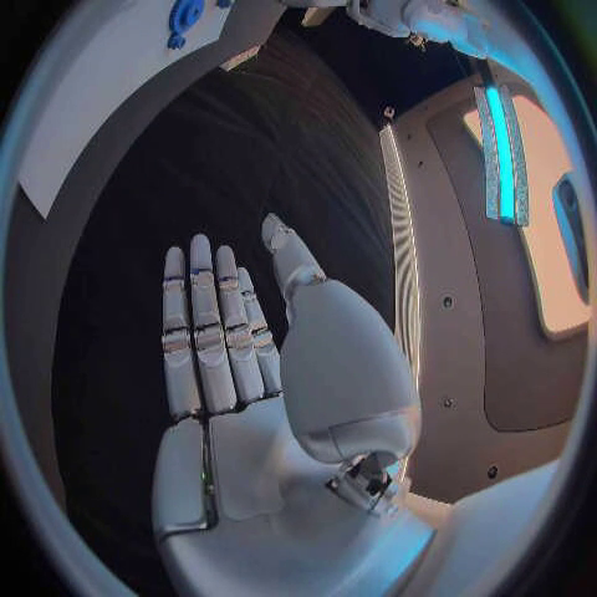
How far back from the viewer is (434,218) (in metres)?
1.236

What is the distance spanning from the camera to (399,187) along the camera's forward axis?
1617 mm

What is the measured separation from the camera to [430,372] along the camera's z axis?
3.320 feet

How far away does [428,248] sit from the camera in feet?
4.131

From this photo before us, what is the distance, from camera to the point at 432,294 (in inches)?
45.52

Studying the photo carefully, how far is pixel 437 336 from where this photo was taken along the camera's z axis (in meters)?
1.044

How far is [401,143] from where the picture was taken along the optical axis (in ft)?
5.700

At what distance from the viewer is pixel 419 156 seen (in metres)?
1.451
